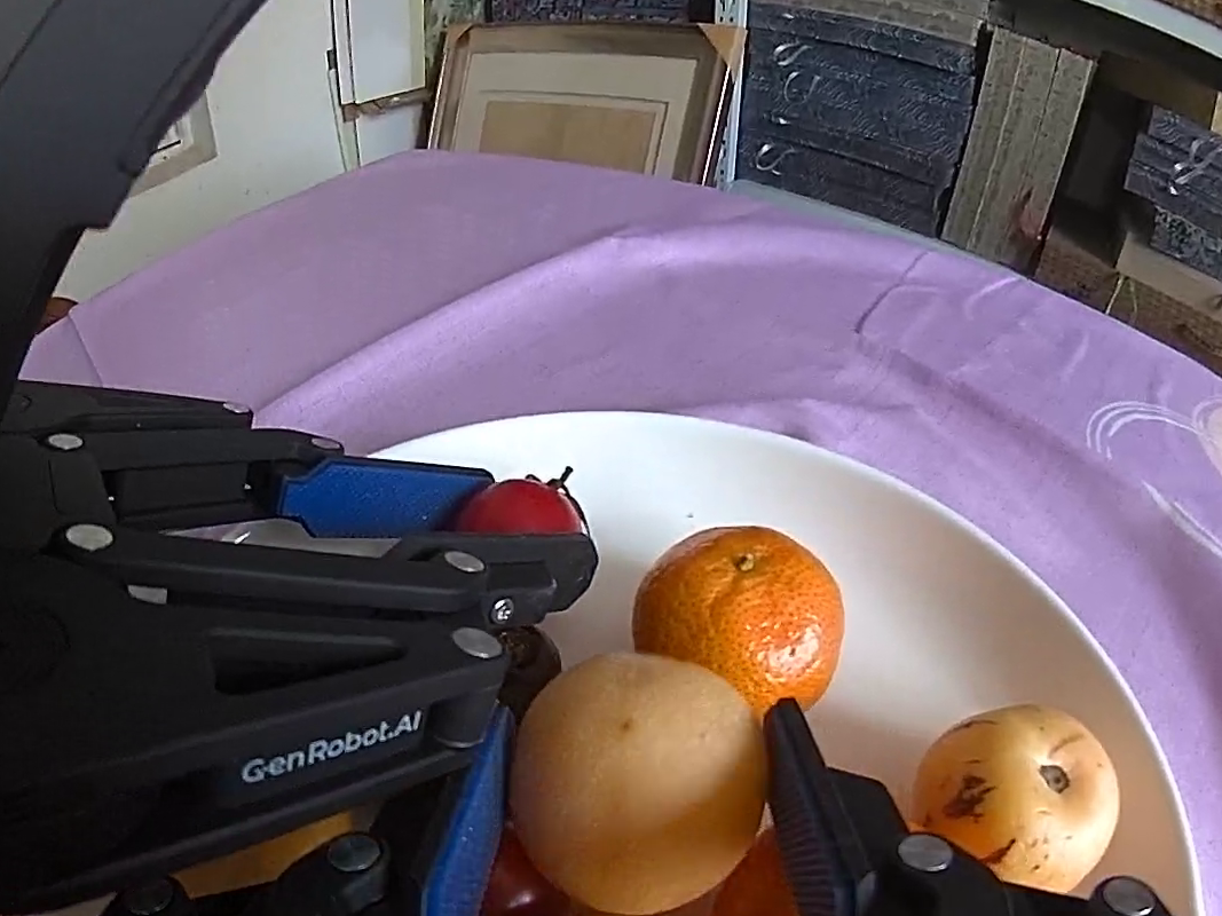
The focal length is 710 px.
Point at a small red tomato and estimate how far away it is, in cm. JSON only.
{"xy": [513, 507], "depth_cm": 16.0}
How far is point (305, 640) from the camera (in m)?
0.07
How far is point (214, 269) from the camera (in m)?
0.38
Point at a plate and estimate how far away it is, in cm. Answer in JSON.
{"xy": [952, 631], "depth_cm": 16.3}
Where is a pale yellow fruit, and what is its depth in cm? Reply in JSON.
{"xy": [640, 771], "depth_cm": 9.9}
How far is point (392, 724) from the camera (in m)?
0.07
